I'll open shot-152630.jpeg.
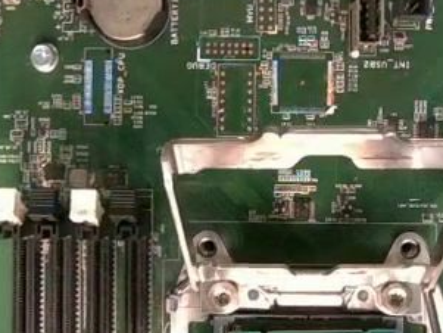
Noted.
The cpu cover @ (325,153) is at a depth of 160 millimeters.
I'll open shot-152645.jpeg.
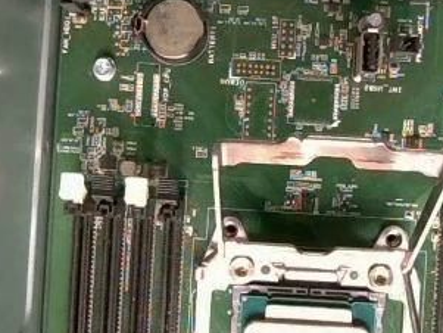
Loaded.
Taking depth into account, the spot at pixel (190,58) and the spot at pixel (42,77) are 50 millimeters apart.
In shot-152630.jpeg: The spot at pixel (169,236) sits 164 millimeters from the camera.
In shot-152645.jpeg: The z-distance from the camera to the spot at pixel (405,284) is 190 millimeters.
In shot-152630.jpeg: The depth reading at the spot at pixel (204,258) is 161 millimeters.
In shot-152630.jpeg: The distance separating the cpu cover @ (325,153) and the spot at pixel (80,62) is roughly 73 millimeters.
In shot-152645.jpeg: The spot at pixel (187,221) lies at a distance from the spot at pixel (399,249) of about 72 millimeters.
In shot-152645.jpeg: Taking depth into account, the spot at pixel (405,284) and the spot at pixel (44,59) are 142 millimeters apart.
